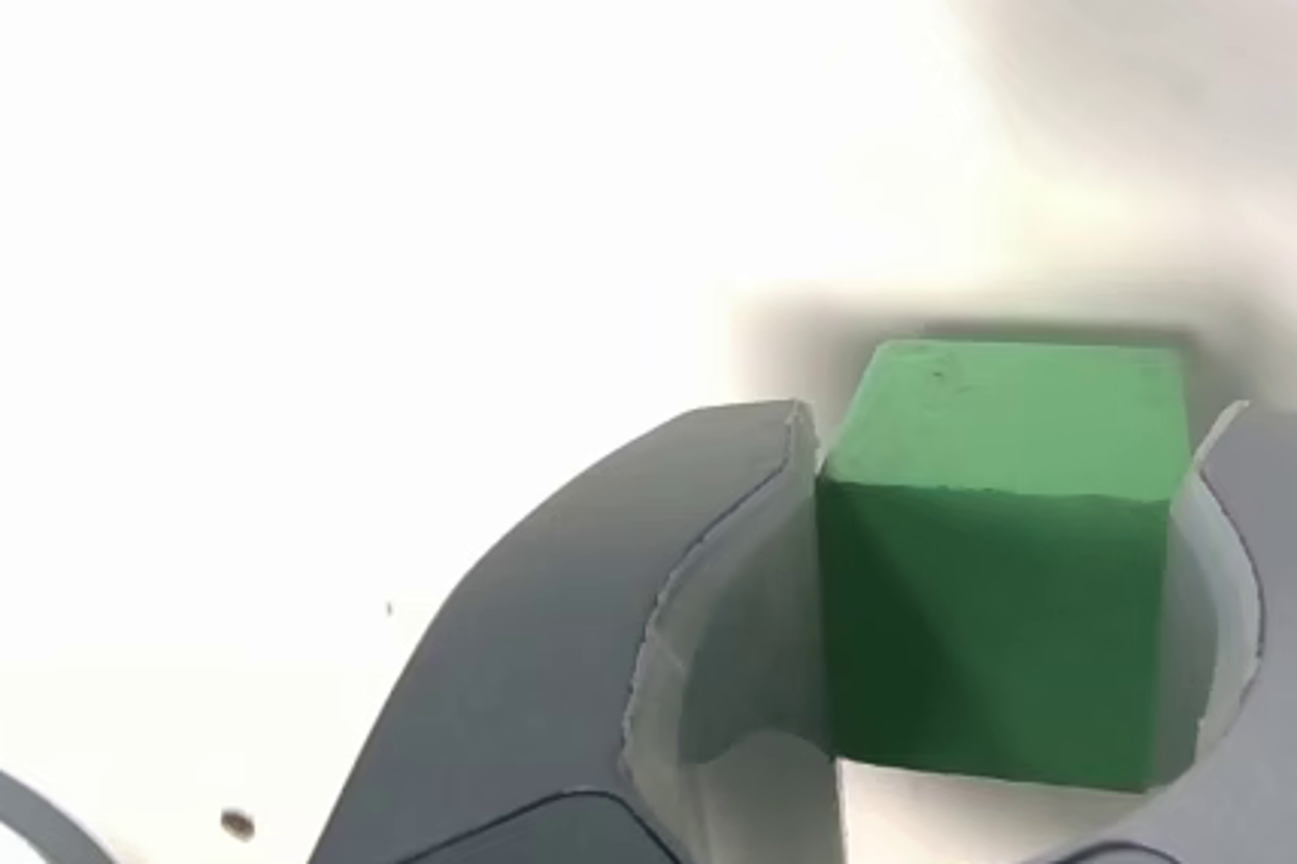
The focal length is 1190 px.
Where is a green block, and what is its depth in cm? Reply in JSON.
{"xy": [998, 477], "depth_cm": 12.0}
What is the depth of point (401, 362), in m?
0.199
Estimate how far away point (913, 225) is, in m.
0.168
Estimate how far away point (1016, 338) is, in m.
0.173
